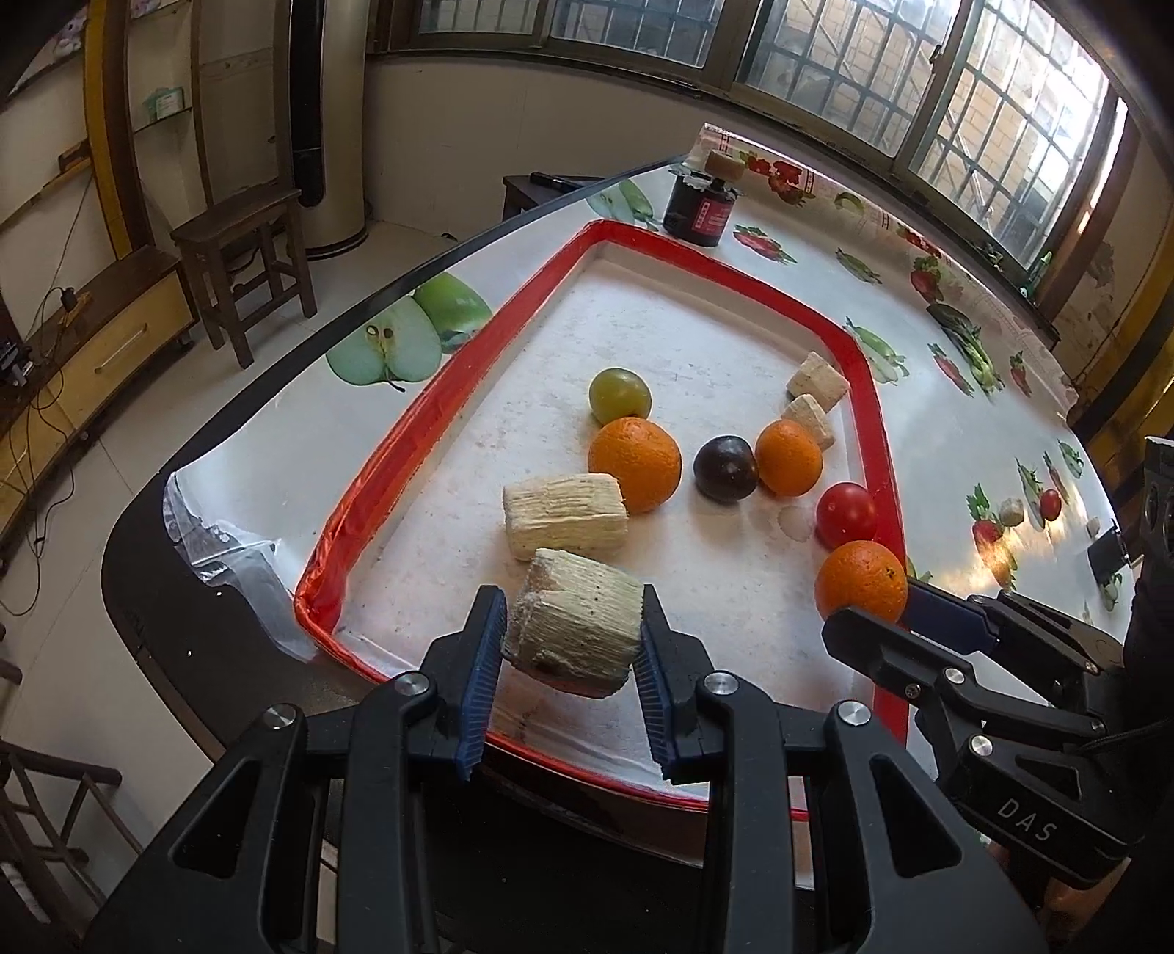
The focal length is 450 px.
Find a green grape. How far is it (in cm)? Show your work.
Pixel: (617, 392)
Opposite edges: (589, 399), (648, 389)
Span in the image = sqrt((648 - 589)^2 + (399 - 389)^2) = 60 px
Physical span ≈ 2.5 cm
Depth = focal length * physical span / span in the image = 450 * 2.5 / 60 = 18.8 cm
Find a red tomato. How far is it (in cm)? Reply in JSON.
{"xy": [845, 511], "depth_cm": 17.1}
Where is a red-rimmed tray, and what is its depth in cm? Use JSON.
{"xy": [405, 461], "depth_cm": 14.3}
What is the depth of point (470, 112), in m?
1.233
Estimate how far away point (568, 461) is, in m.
0.181
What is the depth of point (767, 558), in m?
0.175
